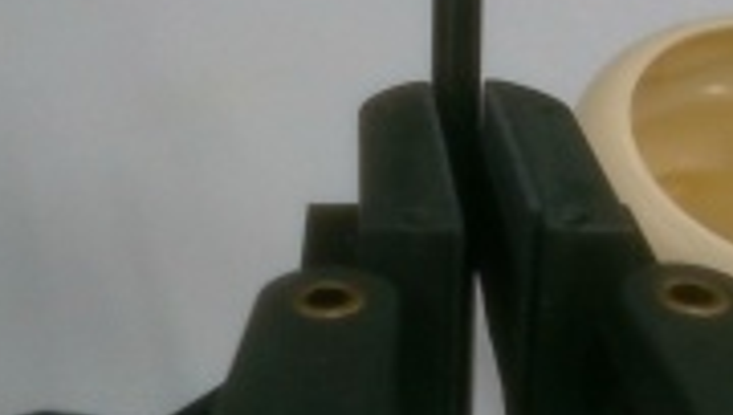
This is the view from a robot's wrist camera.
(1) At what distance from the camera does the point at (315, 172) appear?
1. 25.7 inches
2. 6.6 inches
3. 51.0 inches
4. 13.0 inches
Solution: 4. 13.0 inches
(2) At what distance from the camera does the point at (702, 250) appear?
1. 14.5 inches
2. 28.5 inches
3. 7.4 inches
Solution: 3. 7.4 inches
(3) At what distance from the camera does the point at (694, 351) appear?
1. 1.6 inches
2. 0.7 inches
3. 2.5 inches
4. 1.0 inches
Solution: 3. 2.5 inches
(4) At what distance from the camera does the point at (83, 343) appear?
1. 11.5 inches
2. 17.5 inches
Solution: 1. 11.5 inches
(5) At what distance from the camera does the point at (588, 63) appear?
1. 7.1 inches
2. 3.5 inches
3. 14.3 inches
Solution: 3. 14.3 inches
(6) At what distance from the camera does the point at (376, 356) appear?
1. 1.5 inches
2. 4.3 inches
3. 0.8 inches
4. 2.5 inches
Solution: 4. 2.5 inches
